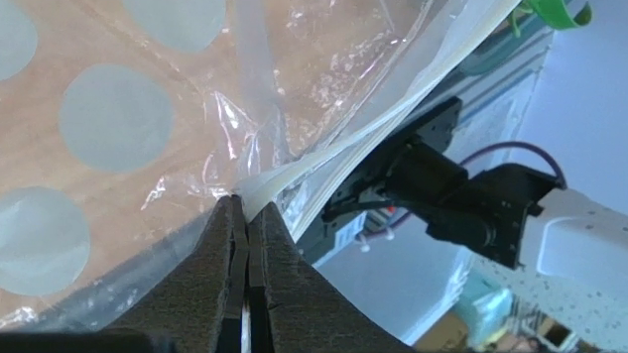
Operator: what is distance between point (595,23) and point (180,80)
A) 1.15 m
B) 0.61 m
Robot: B)
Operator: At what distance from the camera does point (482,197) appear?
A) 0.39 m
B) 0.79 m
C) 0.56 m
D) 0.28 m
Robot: C)
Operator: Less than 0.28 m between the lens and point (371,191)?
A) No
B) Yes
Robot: A)
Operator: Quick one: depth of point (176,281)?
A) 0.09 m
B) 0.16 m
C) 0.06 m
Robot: A)
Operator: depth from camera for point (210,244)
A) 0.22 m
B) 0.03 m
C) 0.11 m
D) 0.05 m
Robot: C)
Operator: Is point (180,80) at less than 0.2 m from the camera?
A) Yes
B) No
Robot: B)
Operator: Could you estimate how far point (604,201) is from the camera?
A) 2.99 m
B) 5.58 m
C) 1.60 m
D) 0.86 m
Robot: D)
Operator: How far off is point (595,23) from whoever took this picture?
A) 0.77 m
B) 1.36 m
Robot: A)
